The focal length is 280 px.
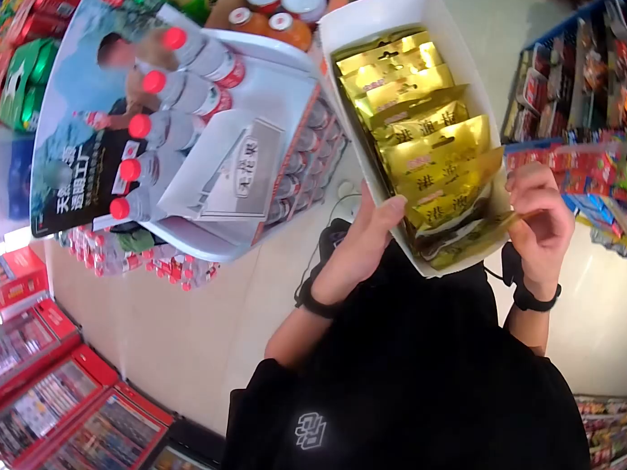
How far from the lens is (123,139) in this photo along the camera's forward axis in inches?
13.01

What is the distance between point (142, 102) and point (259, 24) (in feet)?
0.857

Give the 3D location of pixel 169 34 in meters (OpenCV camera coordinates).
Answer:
(-0.193, -0.268, 0.260)

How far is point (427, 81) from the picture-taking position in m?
0.224

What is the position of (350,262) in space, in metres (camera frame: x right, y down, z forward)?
(0.035, 0.026, 0.259)

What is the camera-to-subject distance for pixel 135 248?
592mm

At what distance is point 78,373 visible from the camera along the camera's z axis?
177.1cm

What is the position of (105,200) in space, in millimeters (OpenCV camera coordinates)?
(-334, -54, 350)

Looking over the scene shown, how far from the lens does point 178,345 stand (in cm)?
194.6

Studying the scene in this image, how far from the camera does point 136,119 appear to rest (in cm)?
29.2

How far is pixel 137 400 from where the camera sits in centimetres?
200.2

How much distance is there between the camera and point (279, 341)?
1.197 ft

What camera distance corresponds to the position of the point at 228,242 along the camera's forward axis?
49.7cm

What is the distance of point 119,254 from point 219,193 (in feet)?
2.227

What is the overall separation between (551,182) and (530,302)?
6.79 inches
